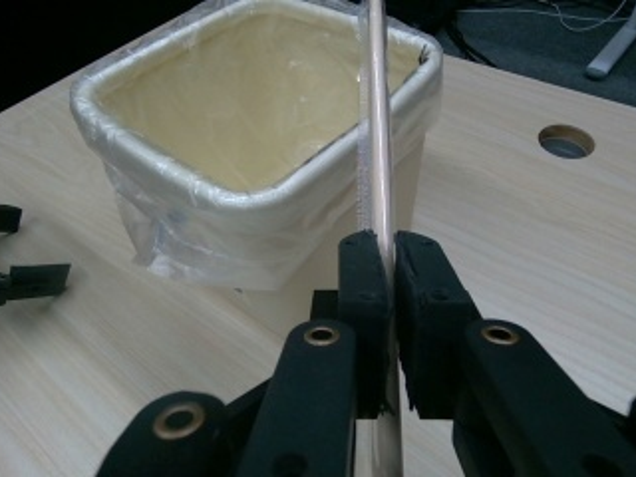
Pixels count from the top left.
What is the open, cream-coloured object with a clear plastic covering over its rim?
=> A lined waste bin
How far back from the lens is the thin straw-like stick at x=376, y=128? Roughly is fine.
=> 12 centimeters
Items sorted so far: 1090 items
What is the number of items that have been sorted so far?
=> 1090 items
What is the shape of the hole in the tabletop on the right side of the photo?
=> Round
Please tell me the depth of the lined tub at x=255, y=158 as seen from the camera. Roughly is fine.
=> 35 centimeters
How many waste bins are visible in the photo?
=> One
